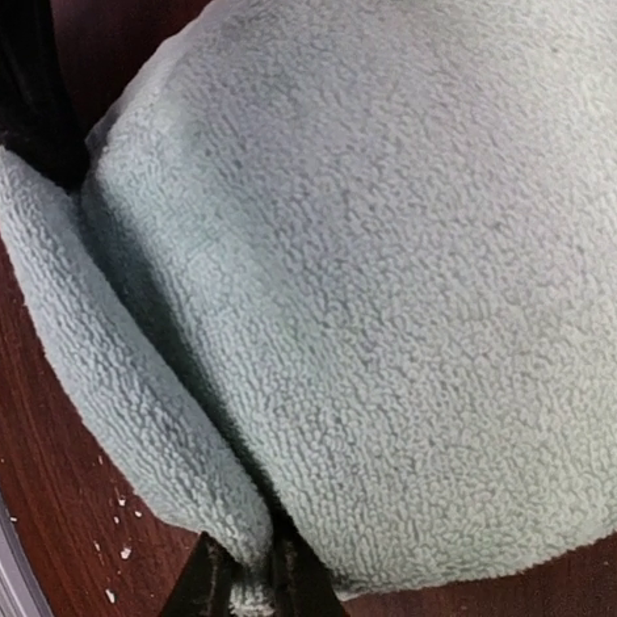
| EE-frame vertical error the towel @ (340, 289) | up 5.6 cm |
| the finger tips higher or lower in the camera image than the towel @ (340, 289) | lower |
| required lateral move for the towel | right |
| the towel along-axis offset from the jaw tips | 1.2 cm |
